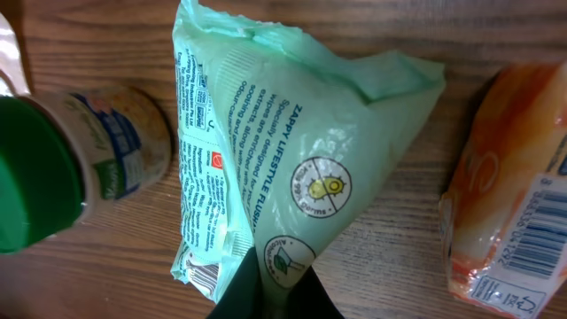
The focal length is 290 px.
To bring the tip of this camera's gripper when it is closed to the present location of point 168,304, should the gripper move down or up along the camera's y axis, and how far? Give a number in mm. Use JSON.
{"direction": "down", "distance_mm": 87}

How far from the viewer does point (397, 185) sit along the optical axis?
0.452 feet

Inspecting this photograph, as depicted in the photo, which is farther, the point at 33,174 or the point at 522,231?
the point at 33,174

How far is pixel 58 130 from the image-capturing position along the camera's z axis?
0.398ft

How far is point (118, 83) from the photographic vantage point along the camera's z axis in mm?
182

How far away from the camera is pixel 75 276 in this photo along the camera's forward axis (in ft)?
0.924

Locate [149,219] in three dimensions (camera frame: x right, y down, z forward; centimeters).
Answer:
(-9.8, 4.5, 21.2)

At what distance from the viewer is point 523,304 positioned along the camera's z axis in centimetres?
8.3

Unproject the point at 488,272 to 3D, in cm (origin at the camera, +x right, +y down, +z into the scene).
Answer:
(6.0, 3.3, 8.3)

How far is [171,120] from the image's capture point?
175 millimetres

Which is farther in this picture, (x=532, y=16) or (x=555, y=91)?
(x=532, y=16)

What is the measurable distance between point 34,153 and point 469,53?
17.4 centimetres

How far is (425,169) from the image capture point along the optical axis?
0.131 metres

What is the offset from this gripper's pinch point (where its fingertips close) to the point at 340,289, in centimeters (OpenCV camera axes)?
(3.5, 4.2, 7.4)

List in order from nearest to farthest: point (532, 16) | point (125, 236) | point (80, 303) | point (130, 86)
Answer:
1. point (532, 16)
2. point (130, 86)
3. point (125, 236)
4. point (80, 303)

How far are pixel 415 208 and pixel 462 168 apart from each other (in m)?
0.037

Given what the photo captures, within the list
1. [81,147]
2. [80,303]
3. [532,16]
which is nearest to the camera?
[532,16]

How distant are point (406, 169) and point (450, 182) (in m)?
0.020

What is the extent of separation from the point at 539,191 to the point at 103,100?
178 millimetres

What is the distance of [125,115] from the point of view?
0.493ft

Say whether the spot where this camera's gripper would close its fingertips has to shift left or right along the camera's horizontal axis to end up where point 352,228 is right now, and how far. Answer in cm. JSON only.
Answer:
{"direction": "right", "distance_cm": 3.8}

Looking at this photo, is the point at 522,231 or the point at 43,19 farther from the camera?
the point at 43,19

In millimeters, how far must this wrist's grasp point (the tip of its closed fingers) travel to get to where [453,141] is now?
90

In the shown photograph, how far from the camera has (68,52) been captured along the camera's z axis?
0.622 feet

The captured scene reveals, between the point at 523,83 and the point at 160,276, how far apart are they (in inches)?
9.91

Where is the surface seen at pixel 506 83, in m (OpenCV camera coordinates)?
(0.076, -0.025, 0.096)

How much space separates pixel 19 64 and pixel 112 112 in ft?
0.399
